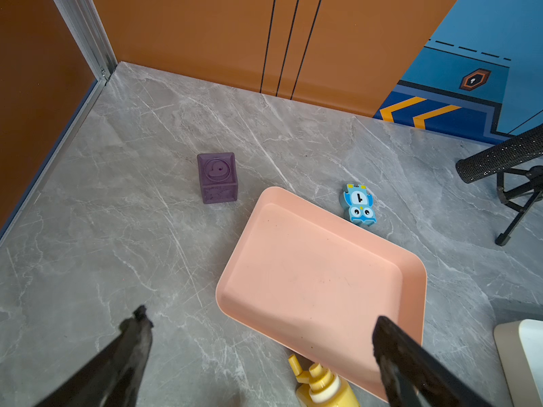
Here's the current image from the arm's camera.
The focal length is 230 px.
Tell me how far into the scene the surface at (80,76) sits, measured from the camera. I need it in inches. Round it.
17 inches

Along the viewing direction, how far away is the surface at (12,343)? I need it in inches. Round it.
10 inches

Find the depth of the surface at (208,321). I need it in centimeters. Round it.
30 centimeters

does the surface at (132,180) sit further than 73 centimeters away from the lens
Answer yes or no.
no

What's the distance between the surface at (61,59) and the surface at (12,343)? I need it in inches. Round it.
17 inches

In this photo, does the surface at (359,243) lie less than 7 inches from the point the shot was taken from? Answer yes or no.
no

